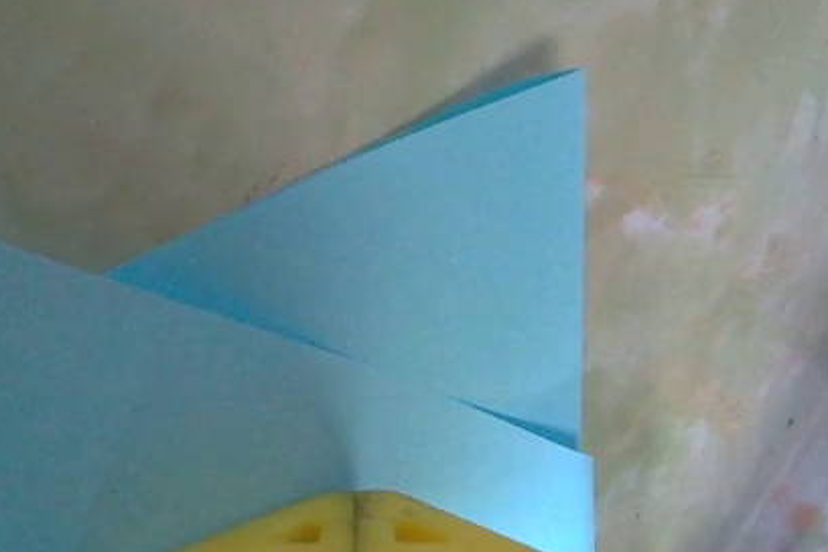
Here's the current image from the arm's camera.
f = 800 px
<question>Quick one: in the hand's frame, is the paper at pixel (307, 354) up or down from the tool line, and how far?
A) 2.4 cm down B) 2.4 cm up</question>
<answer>B</answer>
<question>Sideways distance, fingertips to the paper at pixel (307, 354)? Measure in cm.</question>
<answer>0.5 cm to the left</answer>
